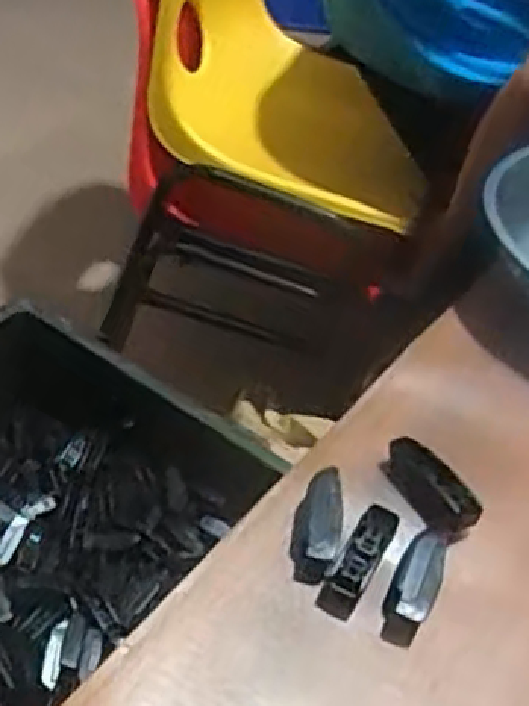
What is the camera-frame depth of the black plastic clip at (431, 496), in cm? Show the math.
Edges: (390, 442), (468, 533)
Physical size across the line of sight ≈ 5.9 cm
Apparent size = √((468 − 390)² + (533 − 442)²) = 120 px
Focal length ≈ 940 px
Distance from the camera = focal length × physical size / apparent size = 940 × 5.9 / 120 = 46.2 cm
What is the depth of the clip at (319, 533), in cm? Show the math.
Edges: (326, 467), (310, 585)
Physical size across the line of sight ≈ 5.6 cm
Apparent size = √((326 − 310)² + (585 − 467)²) = 119 px
Distance from the camera = focal length × physical size / apparent size = 940 × 5.6 / 119 = 44.2 cm
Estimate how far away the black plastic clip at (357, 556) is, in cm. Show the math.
Edges: (388, 509), (328, 614)
Physical size across the line of sight ≈ 5.6 cm
Apparent size = √((388 − 328)² + (614 − 509)²) = 121 px
Distance from the camera = focal length × physical size / apparent size = 940 × 5.6 / 121 = 43.5 cm
